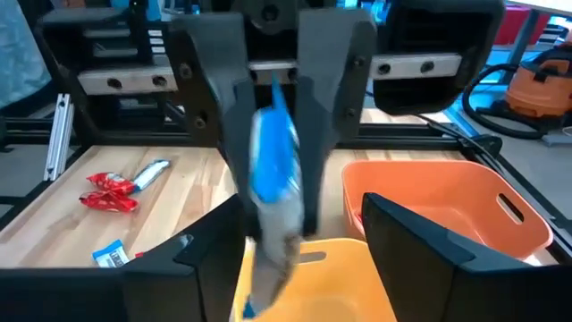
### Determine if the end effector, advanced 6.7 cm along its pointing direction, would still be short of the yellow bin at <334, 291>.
Yes.

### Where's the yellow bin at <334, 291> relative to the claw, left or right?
right

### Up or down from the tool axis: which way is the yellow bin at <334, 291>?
Down.

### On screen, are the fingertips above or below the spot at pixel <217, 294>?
Above.

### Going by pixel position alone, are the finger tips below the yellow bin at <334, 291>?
No.

